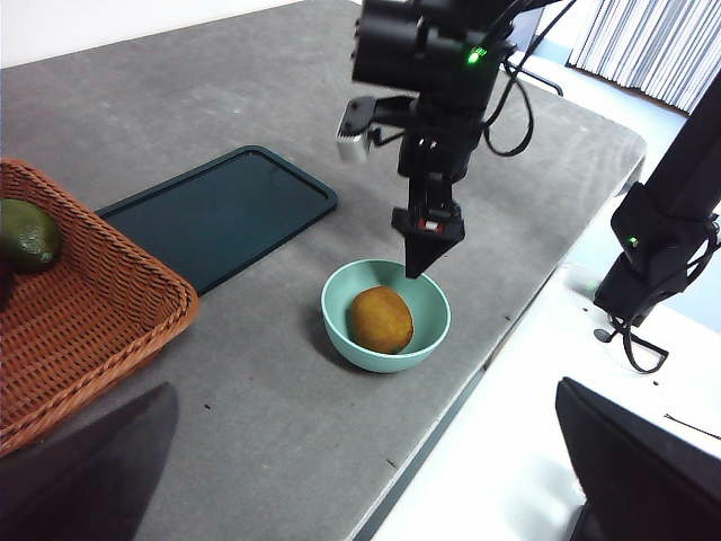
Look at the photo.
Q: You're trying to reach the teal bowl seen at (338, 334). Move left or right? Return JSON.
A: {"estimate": "left"}
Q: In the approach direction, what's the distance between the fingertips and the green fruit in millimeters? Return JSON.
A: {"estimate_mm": 326}
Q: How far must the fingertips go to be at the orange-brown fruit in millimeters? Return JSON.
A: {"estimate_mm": 345}
